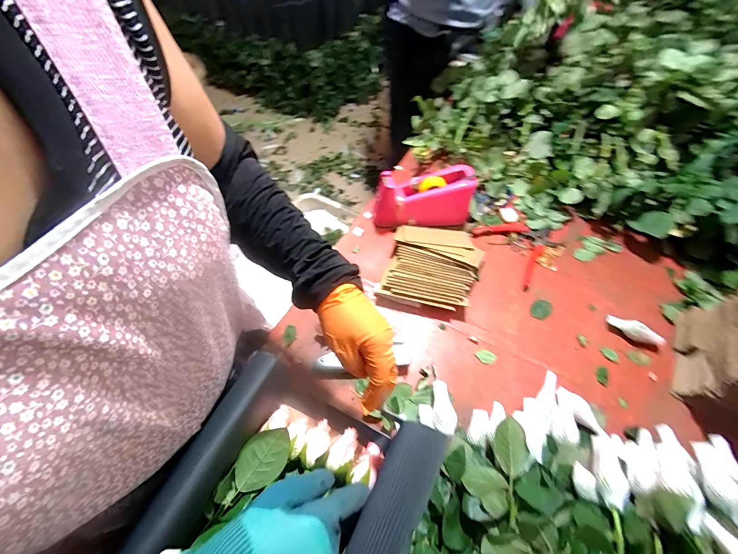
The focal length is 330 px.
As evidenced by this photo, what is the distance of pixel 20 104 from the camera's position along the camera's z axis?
0.15 meters

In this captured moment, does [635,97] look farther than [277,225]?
Yes

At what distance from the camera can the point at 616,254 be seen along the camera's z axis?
675mm

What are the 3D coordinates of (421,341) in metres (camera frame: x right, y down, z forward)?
(0.090, 0.110, 0.558)

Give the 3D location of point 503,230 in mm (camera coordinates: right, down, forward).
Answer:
(286, -99, 696)

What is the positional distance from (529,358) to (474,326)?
0.10 meters

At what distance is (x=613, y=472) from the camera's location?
0.43 metres

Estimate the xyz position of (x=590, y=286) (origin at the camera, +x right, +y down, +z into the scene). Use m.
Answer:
(0.427, 0.018, 0.630)

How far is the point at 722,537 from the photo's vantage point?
0.32m

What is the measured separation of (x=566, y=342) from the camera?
570mm

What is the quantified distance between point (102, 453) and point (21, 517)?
50 mm

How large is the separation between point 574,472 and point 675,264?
50.8cm

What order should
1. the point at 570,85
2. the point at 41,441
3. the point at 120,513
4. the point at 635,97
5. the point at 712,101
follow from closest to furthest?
1. the point at 41,441
2. the point at 120,513
3. the point at 712,101
4. the point at 635,97
5. the point at 570,85

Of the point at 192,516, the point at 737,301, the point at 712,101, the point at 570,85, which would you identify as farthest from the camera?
the point at 570,85

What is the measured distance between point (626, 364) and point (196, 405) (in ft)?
2.11

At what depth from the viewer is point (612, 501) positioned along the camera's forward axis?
38.4 centimetres

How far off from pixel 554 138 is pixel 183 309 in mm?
858

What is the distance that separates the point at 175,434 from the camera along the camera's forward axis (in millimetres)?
294

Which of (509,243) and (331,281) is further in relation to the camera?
(509,243)

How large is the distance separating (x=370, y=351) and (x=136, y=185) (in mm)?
243

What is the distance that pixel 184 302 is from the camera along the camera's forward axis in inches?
9.43

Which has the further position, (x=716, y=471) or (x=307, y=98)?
(x=307, y=98)

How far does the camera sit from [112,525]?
348mm
